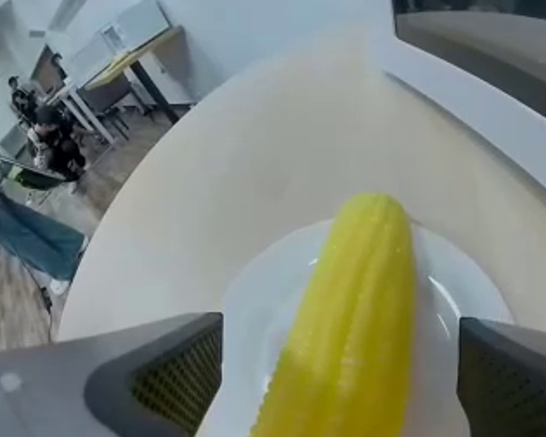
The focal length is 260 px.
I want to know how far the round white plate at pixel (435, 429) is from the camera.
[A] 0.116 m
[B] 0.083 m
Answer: B
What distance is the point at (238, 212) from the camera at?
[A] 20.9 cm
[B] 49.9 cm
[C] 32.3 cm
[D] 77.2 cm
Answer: A
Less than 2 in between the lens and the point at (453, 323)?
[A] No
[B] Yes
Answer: A
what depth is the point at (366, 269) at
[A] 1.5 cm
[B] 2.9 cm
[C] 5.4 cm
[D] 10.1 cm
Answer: D
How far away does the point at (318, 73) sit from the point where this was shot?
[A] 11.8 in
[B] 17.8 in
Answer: A
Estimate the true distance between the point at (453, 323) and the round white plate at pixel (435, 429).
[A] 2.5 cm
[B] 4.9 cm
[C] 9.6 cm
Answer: B
